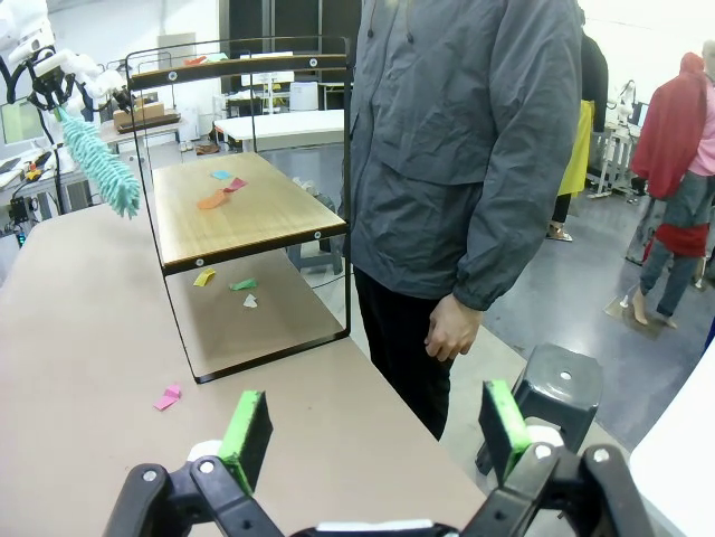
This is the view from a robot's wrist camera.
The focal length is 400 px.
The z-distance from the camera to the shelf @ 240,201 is twenty inches.
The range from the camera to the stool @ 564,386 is forty inches.
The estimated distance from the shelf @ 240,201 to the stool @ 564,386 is thirty-nine inches.
